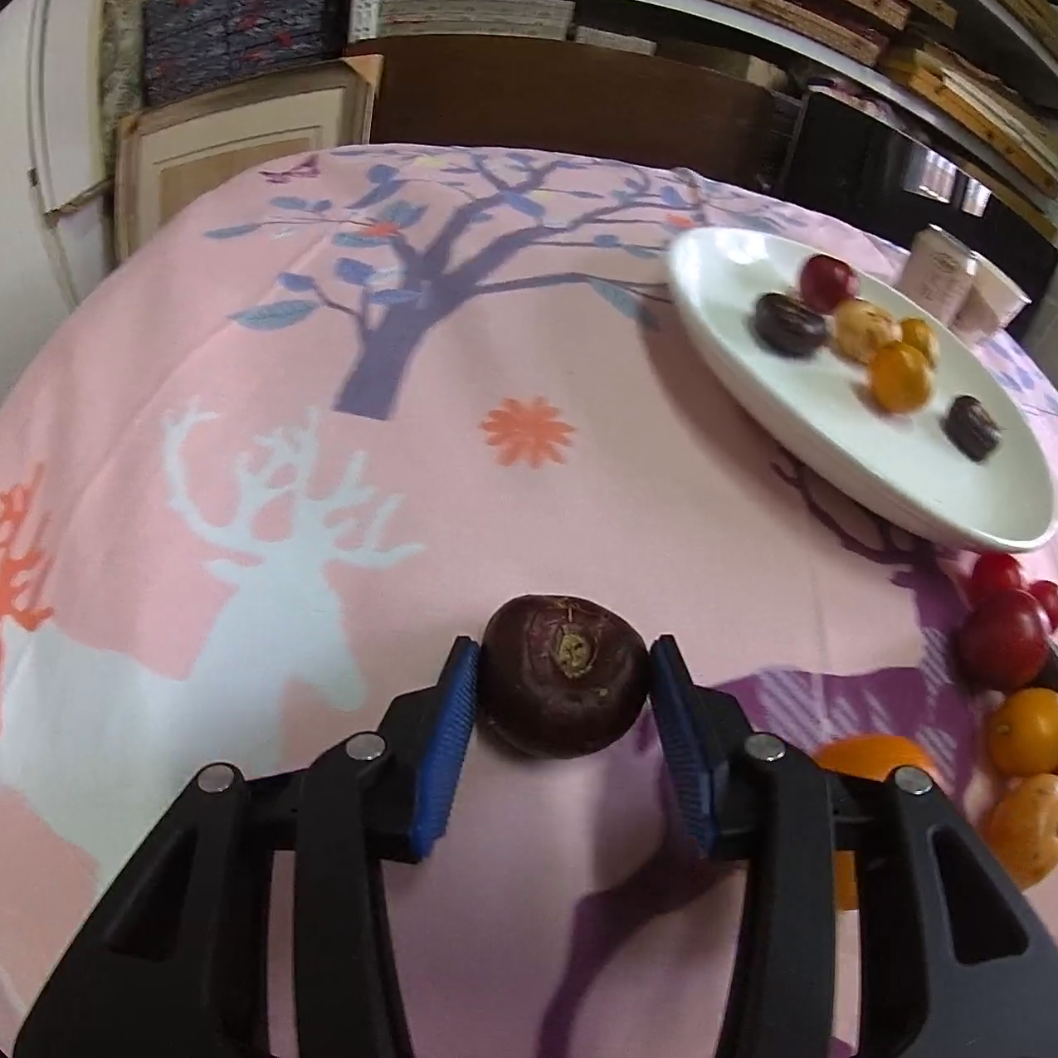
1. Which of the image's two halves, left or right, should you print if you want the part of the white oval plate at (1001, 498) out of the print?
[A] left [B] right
[A] left
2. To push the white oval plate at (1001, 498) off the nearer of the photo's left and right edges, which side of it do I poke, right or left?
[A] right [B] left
[B] left
